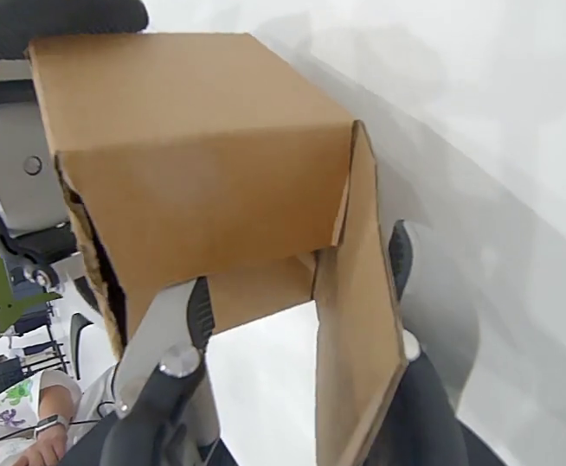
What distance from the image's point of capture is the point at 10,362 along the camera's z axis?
4.668 m

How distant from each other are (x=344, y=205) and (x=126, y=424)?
0.087m

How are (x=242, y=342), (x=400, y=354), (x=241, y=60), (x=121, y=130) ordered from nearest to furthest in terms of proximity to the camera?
(x=400, y=354)
(x=121, y=130)
(x=241, y=60)
(x=242, y=342)

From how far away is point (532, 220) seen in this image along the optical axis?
0.108m

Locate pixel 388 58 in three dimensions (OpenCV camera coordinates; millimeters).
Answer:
(34, -59, 137)

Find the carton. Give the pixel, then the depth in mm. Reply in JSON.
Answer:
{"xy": [190, 119], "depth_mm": 111}

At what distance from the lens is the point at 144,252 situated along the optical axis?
11.3cm

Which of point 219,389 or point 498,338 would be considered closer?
point 498,338

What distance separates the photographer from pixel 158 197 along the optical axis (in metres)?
0.108

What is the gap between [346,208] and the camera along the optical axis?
0.432ft

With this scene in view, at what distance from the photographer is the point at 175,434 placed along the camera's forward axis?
0.076 meters

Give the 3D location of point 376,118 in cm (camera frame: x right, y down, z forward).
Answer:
(3.3, -4.1, 14.7)

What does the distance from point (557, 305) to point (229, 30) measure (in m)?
0.192

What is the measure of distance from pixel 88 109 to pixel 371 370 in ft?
0.315

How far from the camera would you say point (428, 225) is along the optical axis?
0.138m

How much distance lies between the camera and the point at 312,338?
220 millimetres

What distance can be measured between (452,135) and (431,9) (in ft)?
0.122

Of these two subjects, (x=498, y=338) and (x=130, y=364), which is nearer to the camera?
(x=130, y=364)
